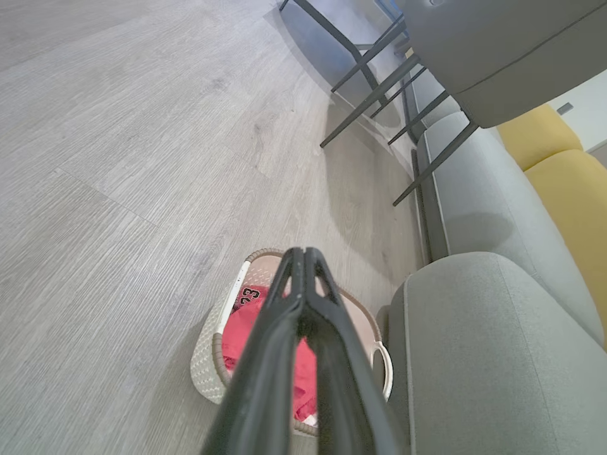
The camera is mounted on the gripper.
1. How far is it from the point at [532, 51] over to the laundry basket at pixel [205, 360], in m? Tell me briefly.
Approximately 1.005 meters.
2. Report the depth value at the laundry basket at pixel [205, 360]. Measure in m. Tell me briefly.
Roughly 0.414 meters from the viewpoint.
3. dist the point at [6, 433] to the point at [413, 406], in m? Tell me briefly.
approx 0.586 meters
4. From the camera's point of view, which is nearer: the point at [6, 433] or the point at [569, 107]? Answer in a sentence.
The nearer one is the point at [6, 433].
5. How distant is the point at [344, 184] from the point at [518, 152], in m? Tell me briefly.
1.500 meters or so.
